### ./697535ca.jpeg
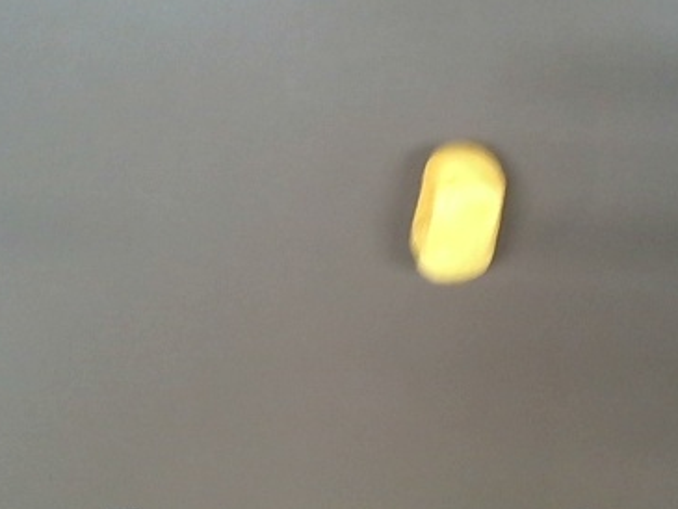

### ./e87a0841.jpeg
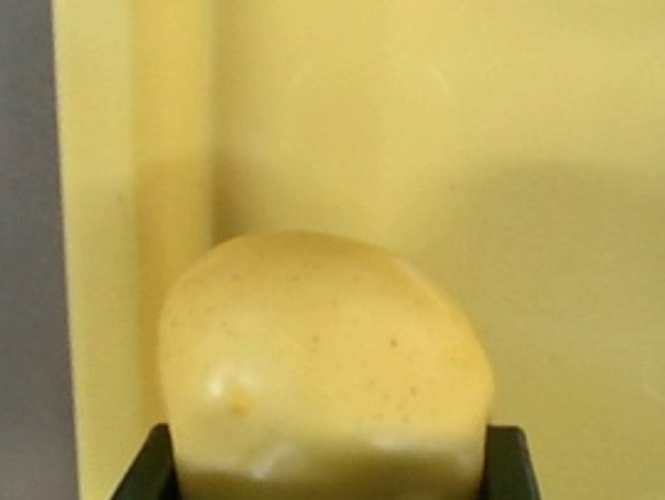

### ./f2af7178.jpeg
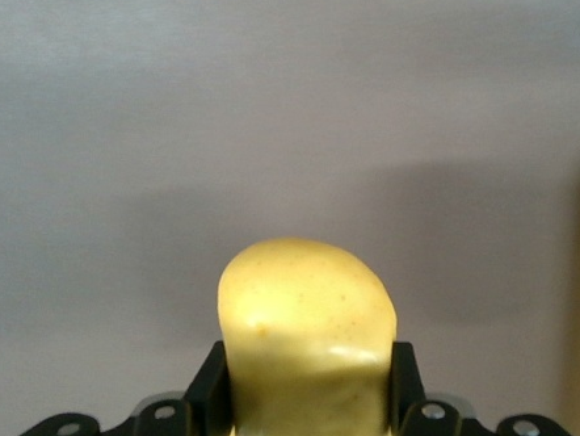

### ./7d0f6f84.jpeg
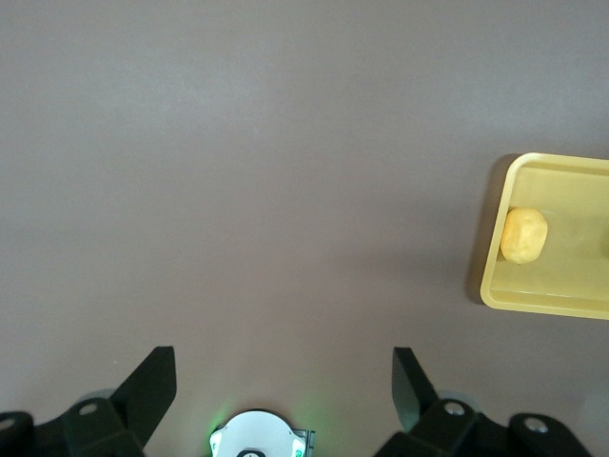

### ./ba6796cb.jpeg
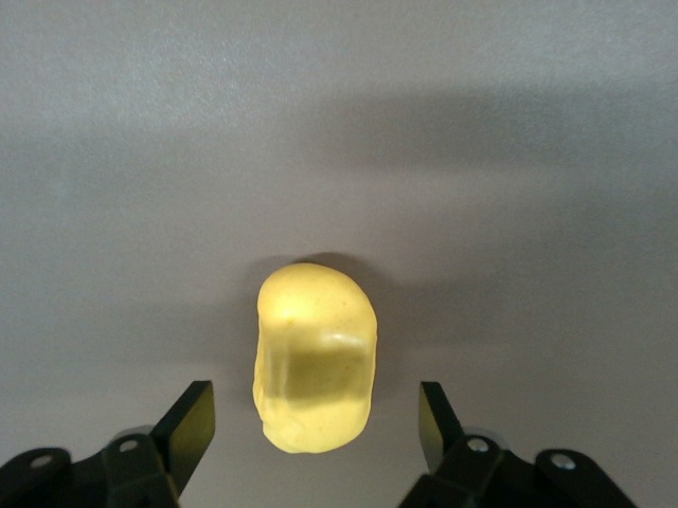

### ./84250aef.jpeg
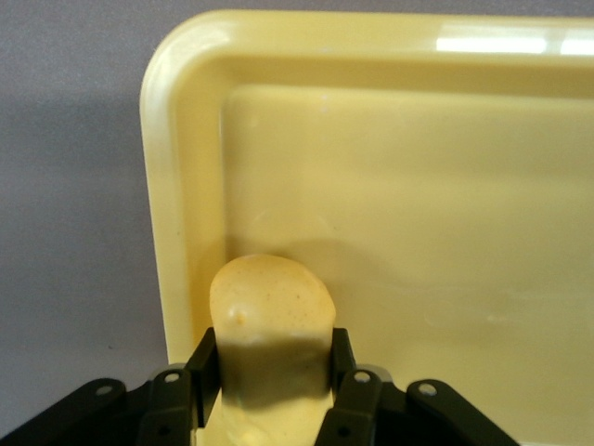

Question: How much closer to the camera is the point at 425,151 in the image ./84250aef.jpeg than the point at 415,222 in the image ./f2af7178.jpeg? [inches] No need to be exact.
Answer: 4 inches

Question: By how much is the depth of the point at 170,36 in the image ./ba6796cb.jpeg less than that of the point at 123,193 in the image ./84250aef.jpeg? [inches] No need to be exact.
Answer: 1 inch

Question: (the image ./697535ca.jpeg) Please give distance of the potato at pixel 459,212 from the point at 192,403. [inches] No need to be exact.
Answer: 11 inches

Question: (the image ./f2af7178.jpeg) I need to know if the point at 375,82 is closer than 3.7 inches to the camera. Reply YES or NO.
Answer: NO

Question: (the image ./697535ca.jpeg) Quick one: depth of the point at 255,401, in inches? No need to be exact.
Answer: 23 inches

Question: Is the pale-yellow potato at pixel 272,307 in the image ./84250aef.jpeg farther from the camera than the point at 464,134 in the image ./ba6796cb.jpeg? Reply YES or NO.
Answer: NO

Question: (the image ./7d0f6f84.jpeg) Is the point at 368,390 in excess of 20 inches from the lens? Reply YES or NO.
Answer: YES

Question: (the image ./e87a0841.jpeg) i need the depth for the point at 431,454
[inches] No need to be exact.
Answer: 6 inches

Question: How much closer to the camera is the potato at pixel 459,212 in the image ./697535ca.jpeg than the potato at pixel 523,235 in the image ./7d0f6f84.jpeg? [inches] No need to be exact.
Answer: 4 inches

